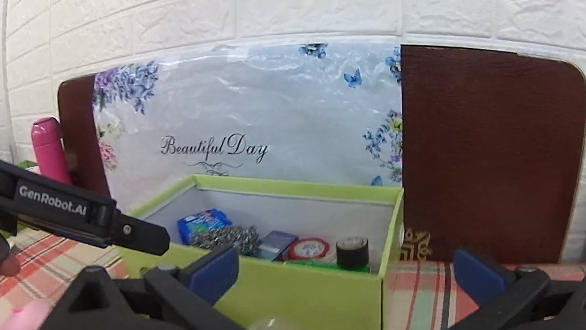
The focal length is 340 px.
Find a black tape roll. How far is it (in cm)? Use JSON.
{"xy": [352, 251], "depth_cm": 30.0}
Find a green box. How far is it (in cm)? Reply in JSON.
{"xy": [330, 302], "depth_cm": 23.7}
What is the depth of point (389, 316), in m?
0.288
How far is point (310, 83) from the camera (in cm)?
36.1
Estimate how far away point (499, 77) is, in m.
0.316
